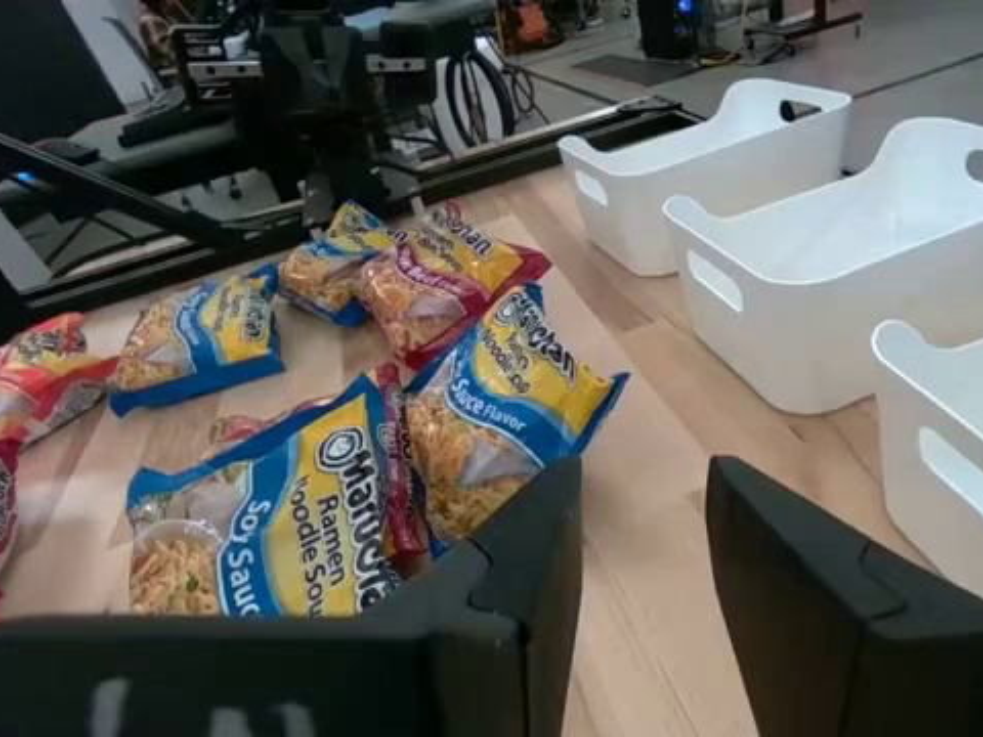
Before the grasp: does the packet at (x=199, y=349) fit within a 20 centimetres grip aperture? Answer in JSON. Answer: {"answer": true}
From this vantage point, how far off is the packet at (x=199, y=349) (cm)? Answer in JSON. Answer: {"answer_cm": 45.9}
